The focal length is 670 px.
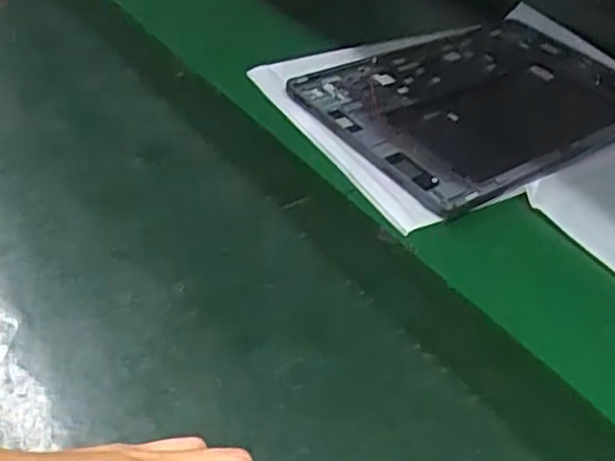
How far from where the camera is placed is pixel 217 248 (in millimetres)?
358

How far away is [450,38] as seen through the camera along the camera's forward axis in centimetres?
56.2

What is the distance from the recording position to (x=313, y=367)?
12.09 inches

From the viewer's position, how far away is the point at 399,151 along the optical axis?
43.4 centimetres

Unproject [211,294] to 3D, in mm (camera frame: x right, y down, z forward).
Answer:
(-48, 32, 334)

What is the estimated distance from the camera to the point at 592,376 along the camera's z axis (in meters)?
0.330

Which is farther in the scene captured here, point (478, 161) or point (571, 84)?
point (571, 84)

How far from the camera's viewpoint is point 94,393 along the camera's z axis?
0.949ft

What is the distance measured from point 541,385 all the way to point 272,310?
0.416 feet

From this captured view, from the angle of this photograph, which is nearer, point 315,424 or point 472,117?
point 315,424

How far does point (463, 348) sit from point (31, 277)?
217 millimetres

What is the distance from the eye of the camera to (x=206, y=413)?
286mm

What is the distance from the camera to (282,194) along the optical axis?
391 millimetres

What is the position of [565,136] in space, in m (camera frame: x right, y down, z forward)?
(0.176, -0.064, 0.457)

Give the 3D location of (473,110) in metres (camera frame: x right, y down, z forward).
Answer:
(0.120, -0.087, 0.482)

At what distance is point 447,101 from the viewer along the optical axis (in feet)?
1.618

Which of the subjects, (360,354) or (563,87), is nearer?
(360,354)

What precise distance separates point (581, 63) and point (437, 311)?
32.8 centimetres

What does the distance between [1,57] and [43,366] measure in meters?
0.365

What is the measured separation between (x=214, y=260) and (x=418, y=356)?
0.381 ft

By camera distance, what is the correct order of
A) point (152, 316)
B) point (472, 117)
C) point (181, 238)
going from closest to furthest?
point (152, 316) < point (181, 238) < point (472, 117)

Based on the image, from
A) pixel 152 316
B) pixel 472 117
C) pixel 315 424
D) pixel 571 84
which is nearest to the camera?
pixel 315 424

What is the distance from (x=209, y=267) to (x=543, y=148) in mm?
238
